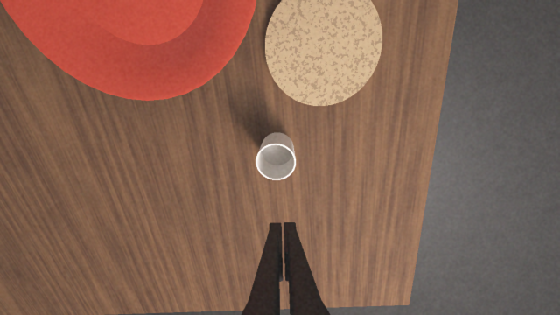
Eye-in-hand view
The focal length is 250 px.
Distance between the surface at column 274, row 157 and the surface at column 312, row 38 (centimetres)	9.8 cm
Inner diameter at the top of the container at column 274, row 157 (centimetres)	2.9 cm
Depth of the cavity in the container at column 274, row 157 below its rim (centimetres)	2.4 cm
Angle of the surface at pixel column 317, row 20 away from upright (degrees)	90°
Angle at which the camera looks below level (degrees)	67°
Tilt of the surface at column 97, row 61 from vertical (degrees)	63°
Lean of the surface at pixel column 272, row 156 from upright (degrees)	90°
